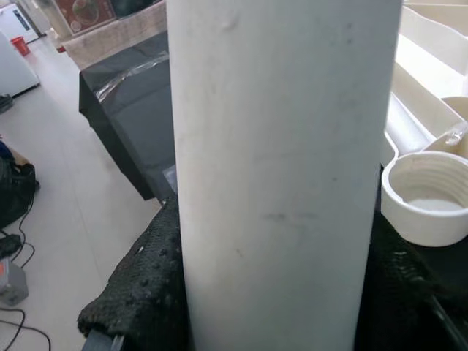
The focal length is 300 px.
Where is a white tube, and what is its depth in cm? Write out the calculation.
Pixel: (281, 82)
Opposite edges: (178, 175), (376, 175)
Apparent size = 376 - 178 = 198 px
True size ≈ 3.9 cm
Depth = focal length · true size / apparent size = 300 · 3.9 / 198 = 5.9 cm
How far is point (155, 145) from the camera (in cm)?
39.8
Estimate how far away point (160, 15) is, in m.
1.193
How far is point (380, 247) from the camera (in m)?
0.063
